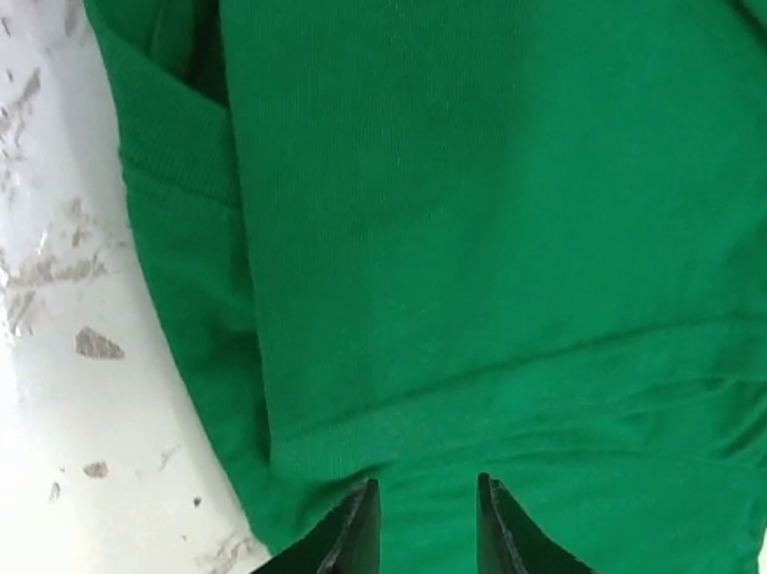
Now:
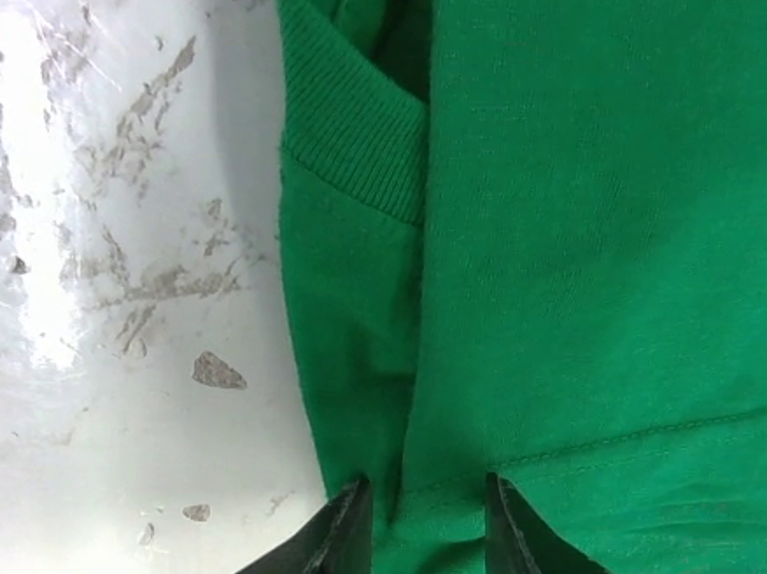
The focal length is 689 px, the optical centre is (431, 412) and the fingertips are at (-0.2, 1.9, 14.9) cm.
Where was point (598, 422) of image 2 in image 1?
[434, 366]
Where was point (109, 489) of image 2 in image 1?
[15, 453]
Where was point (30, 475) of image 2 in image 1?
out of view
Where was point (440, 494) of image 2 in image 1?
[306, 440]
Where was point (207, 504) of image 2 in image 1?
[104, 462]
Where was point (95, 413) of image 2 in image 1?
out of view
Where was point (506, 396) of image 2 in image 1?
[347, 347]
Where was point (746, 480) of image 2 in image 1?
[580, 408]
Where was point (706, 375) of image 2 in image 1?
[522, 318]
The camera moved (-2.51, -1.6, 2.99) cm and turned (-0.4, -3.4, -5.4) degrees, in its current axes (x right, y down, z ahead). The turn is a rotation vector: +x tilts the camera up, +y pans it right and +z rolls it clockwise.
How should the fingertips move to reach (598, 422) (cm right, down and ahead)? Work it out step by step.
Match in image 1: (434, 366)
Lens distortion: small
Corrected for the turn = (434, 366) rotated by (0.4, 3.4, 5.4) degrees = (479, 363)
Parallax in x = 479 - 598 = -119 px
Pixels from centre = 479 - 431 = 48 px
Depth = (focal length * move right - pixels from centre * move ahead) / parallax = (689 * (-2.51) - 48 * 2.99) / (-119) = (-1729.39 - 143.52) / (-119) = -1872.91 / (-119) = 15.7 cm
Right of the camera = (x - centre x) * depth / focal length = (598 - 431) * 15.7 / 689 = 3.8 cm
Down from the camera = (y - centre y) * depth / focal length = (422 - 412) * 15.7 / 689 = 0.2 cm
From the fingertips = (right, down, depth) - fingertips = (3.8, 0.2, 15.7) - (-0.2, 1.9, 14.9) = (4.0, -1.7, 0.8) cm
Would closing now pinch that exact spot? no
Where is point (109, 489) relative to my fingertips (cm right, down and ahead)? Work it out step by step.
Match in image 1: (15, 453)
Lens distortion: small
Corrected for the turn = (15, 453) rotated by (0.4, 3.4, 5.4) degrees = (67, 411)
Parallax in y = 411 - 489 = -78 px
Pixels from centre = 411 - 412 = -1 px
Depth = (focal length * move down - pixels from centre * move ahead) / parallax = (689 * (-1.6) - (-1) * 2.99) / (-78) = (-1102.4 - (-2.99)) / (-78) = -1099.41 / (-78) = 14.1 cm
Right of the camera = (x - centre x) * depth / focal length = (109 - 431) * 14.1 / 689 = -6.6 cm
Down from the camera = (y - centre y) * depth / focal length = (489 - 412) * 14.1 / 689 = 1.6 cm
From the fingertips = (right, down, depth) - fingertips = (-6.6, 1.6, 14.1) - (-0.2, 1.9, 14.9) = (-6.4, -0.3, -0.8) cm
Would closing now pinch that exact spot? no
